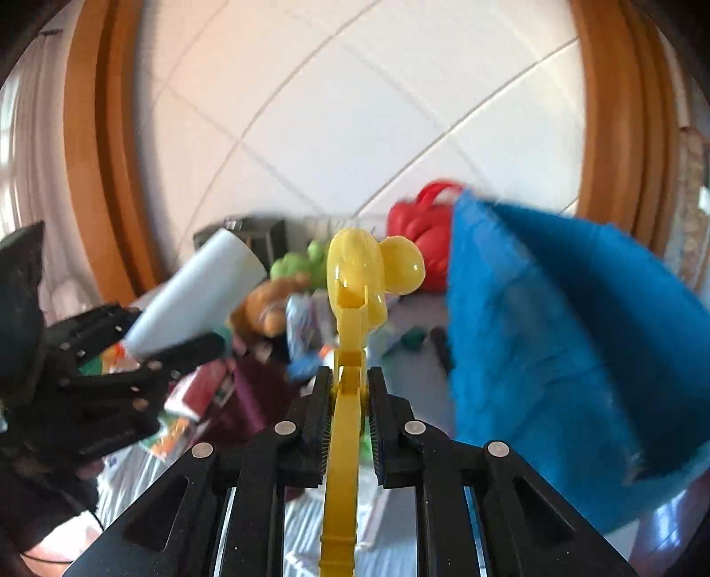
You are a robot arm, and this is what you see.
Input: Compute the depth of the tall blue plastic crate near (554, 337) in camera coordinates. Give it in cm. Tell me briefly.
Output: The distance between the lens and the tall blue plastic crate near (554, 337) is 13.9 cm.
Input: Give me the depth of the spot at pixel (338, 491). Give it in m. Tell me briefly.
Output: The distance between the lens and the spot at pixel (338, 491) is 0.069 m.
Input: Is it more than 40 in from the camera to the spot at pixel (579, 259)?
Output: No
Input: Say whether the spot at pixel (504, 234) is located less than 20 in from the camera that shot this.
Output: Yes
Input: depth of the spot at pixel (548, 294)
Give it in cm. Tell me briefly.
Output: From where the picture was taken, the spot at pixel (548, 294) is about 16.6 cm away.
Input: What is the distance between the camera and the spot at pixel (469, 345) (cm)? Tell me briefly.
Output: From the viewpoint of this photo, the spot at pixel (469, 345) is 30.0 cm away.
